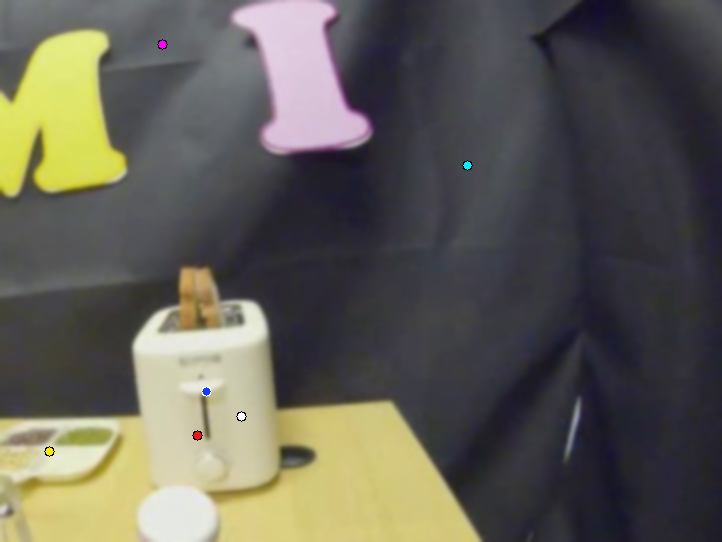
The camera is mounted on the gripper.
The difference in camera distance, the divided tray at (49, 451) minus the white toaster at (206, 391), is 8.1 centimeters.
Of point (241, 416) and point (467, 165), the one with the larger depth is point (467, 165).
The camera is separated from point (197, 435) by 42.7 centimeters.
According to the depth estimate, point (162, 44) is 73.5 centimeters from the camera.
